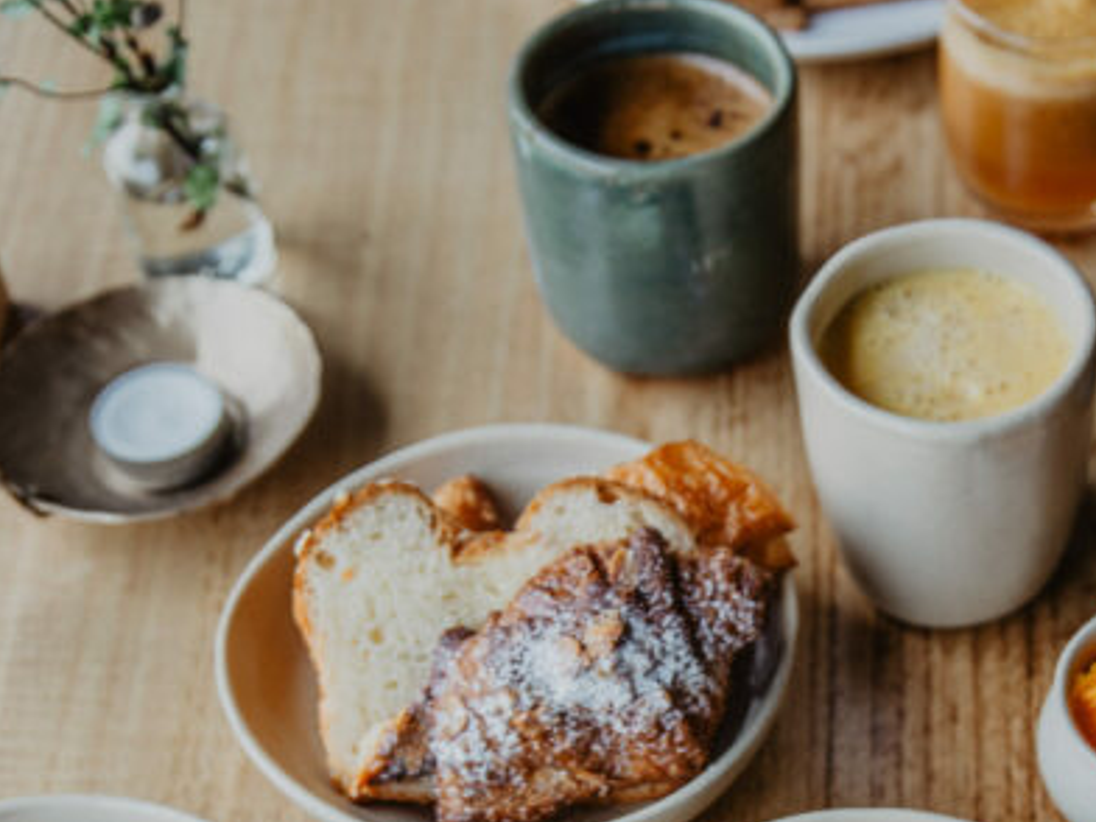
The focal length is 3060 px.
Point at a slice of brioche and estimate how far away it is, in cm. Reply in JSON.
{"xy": [417, 599], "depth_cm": 95.5}
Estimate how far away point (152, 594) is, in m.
1.02
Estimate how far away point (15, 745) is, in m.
0.99
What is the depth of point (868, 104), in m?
1.15
